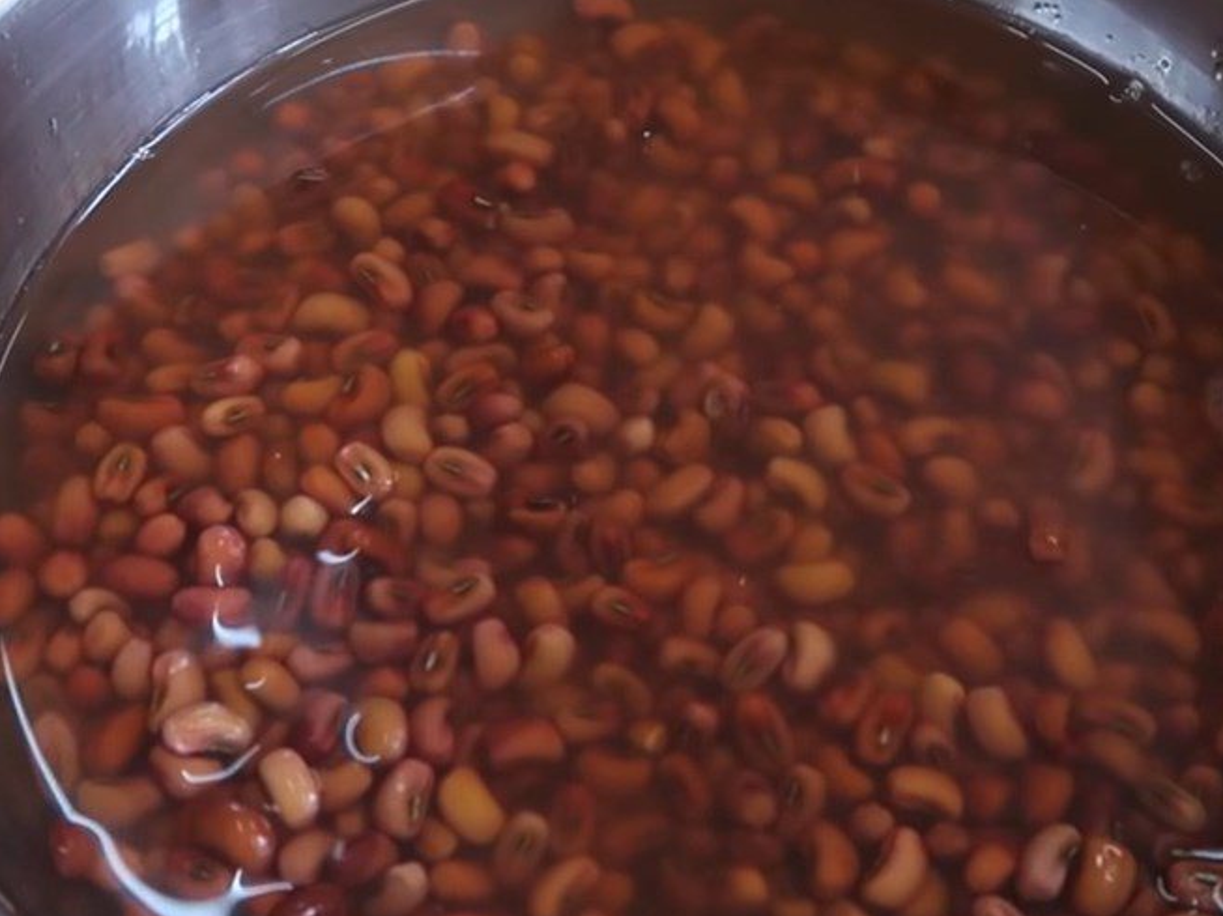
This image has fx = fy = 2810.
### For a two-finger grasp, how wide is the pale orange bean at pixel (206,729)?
0.6 centimeters

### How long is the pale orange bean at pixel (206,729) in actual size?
1.1 centimeters

